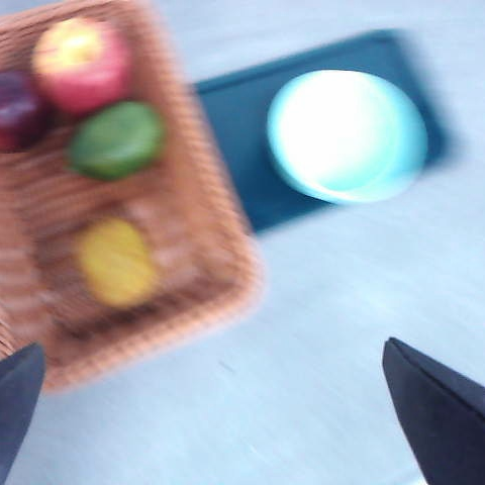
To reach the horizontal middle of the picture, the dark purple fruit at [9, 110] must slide right.
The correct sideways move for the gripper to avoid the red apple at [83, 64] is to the right.
